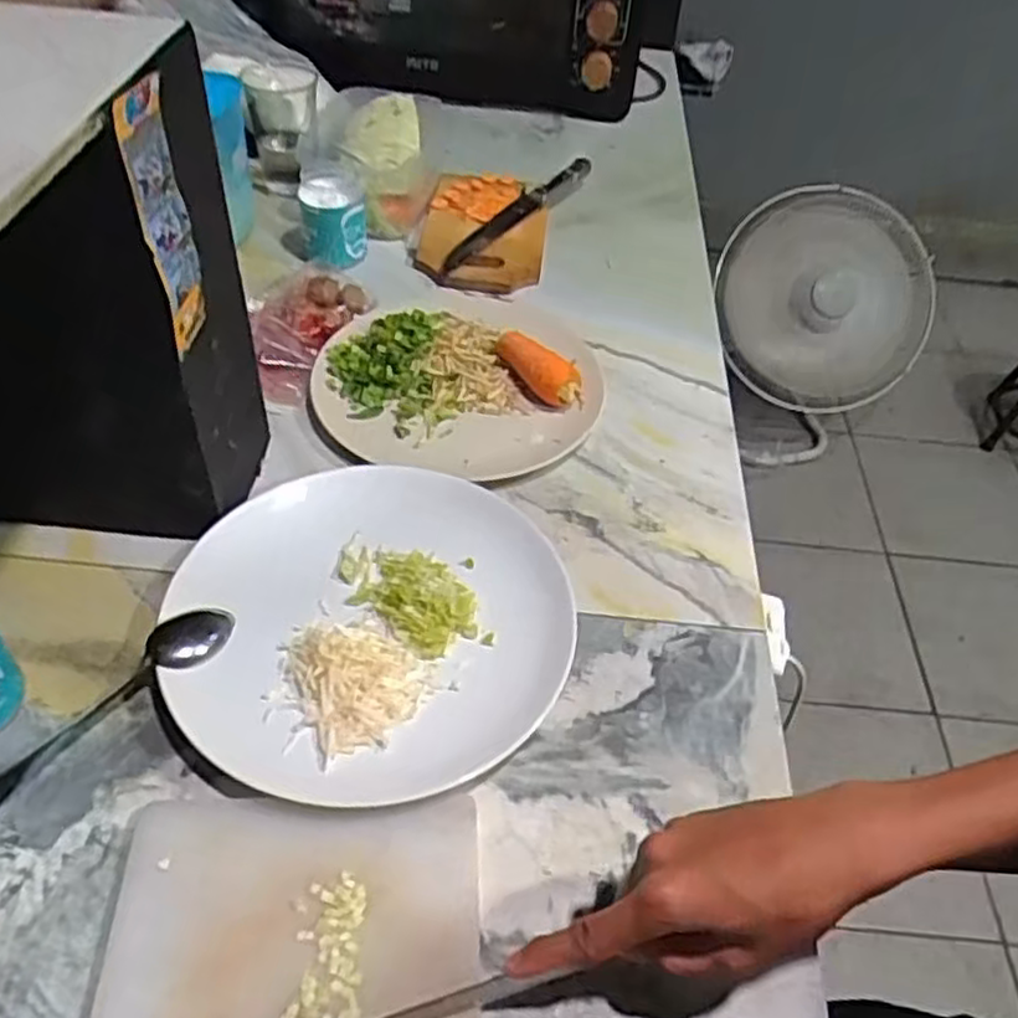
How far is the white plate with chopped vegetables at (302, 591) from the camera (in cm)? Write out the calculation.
Edge pixels: (158, 621), (576, 621)
True size ≈ 27.9 cm
Size in the image = 576 - 158 = 418 px
Focal length ≈ 850 px
Depth = focal length × true size / size in the image = 850 × 27.9 / 418 = 56.7 cm
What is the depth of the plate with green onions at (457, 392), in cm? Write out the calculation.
Edge pixels: (316, 360), (601, 411)
True size ≈ 25.7 cm
Size in the image = √((601 - 316)² + (411 - 360)²) = 290 px
Depth = focal length × true size / size in the image = 850 × 25.7 / 290 = 75.3 cm
